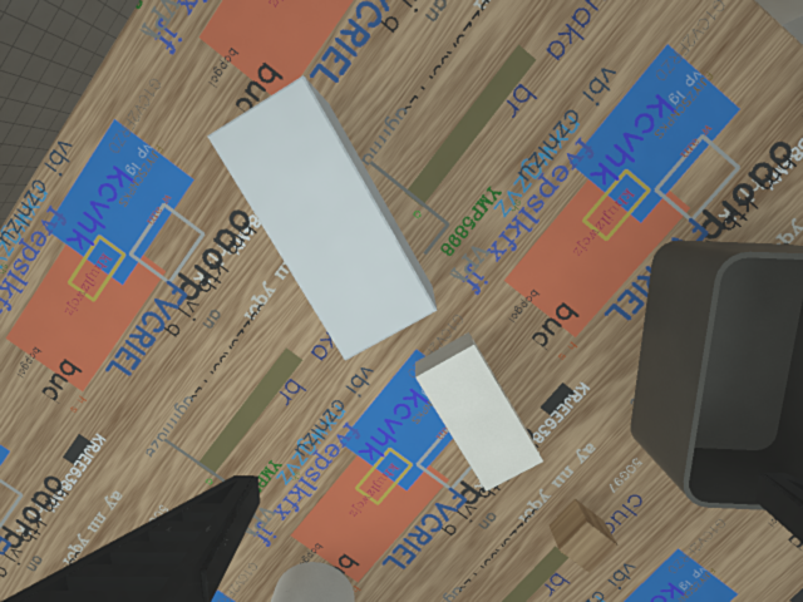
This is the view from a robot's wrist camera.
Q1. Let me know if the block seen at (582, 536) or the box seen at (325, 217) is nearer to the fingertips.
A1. The box.

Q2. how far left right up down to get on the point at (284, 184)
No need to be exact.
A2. 3 inches left / 3 inches up.

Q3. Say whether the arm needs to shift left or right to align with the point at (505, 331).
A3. Right.

